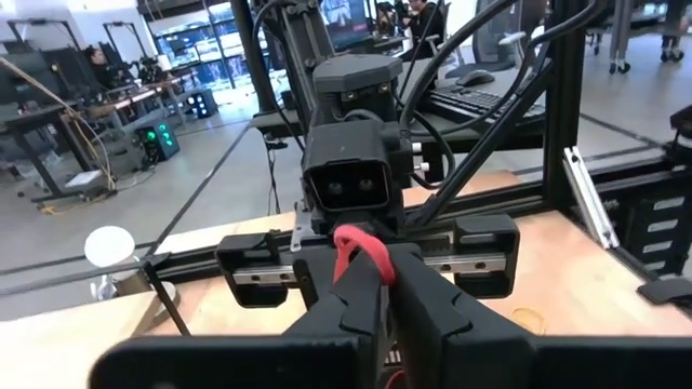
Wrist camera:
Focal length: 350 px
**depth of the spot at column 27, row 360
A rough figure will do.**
approximately 0.3 meters

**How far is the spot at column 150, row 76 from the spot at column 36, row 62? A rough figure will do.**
approximately 1.3 meters

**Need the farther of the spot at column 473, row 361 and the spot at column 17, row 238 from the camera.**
the spot at column 17, row 238

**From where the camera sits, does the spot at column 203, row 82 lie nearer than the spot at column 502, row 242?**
nope

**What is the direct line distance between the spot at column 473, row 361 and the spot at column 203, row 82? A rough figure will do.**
approximately 5.7 meters

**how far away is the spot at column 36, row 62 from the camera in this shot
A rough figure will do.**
approximately 3.6 meters

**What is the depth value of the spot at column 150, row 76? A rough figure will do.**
approximately 4.8 meters

